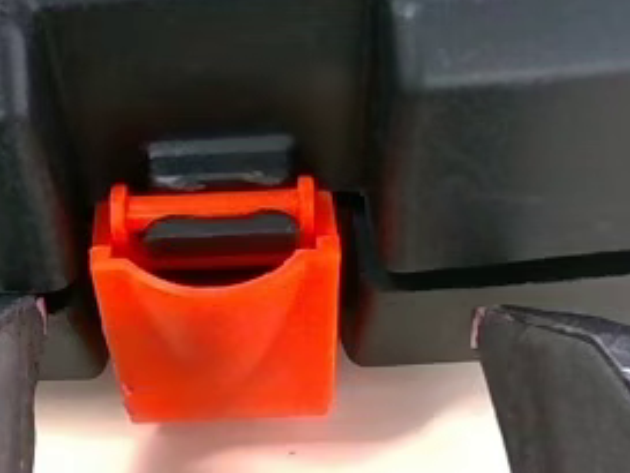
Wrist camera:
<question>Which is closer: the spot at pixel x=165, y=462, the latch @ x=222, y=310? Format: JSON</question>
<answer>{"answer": "latch @ x=222, y=310"}</answer>
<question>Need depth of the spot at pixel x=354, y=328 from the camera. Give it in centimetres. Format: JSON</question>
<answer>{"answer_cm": 11.9}</answer>
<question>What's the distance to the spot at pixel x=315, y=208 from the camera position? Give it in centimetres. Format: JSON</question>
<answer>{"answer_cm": 10.2}</answer>
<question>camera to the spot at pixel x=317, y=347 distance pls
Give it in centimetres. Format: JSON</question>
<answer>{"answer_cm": 10.8}</answer>
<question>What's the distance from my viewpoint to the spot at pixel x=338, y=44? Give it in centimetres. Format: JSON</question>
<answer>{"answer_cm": 9.4}</answer>
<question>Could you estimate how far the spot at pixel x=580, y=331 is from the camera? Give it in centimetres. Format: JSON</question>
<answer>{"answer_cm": 9.1}</answer>
